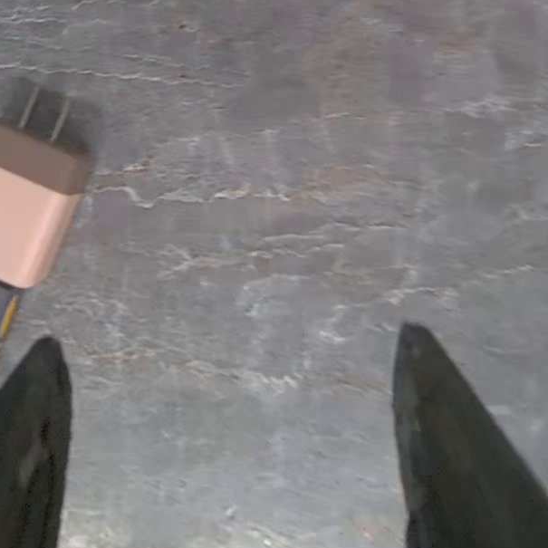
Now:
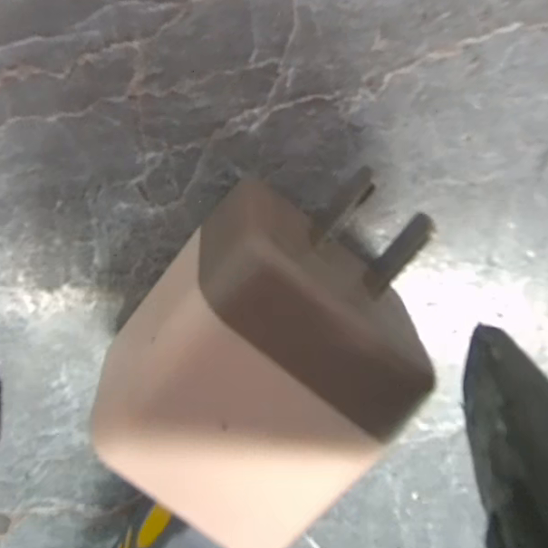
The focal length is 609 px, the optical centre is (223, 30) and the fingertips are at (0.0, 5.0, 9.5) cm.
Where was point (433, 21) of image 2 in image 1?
[486, 257]
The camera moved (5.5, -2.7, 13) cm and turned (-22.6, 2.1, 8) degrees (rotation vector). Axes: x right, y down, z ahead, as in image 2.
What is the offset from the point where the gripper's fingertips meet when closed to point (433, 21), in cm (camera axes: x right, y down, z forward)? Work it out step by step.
Same point in image 1: (486, 257)
Lens distortion: small, but non-square pixels can throw off triangulation
Depth ≈ 11.4 cm
Right of the camera = (x - centre x) · depth / focal length = (433 - 223) · 11.4 / 609 = 3.9 cm
Down from the camera = (y - centre y) · depth / focal length = (21 - 30) · 11.4 / 609 = -0.2 cm
From the fingertips = (right, down, depth) - fingertips = (3.9, -0.2, 11.4) - (0.0, 5.0, 9.5) = (3.9, -5.2, 1.9) cm
Between the fingers? no
